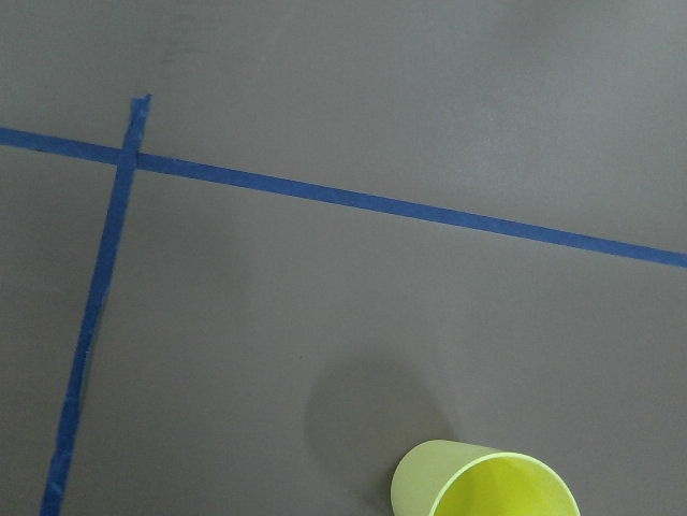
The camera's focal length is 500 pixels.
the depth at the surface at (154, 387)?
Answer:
27.2 centimetres.
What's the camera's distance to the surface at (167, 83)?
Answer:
29.9 centimetres.
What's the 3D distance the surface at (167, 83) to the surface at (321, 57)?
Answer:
9.7 centimetres.
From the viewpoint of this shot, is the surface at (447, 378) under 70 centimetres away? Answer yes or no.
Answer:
Yes.
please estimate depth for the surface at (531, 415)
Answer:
31.3 centimetres.
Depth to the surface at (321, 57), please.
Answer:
32.2 centimetres.
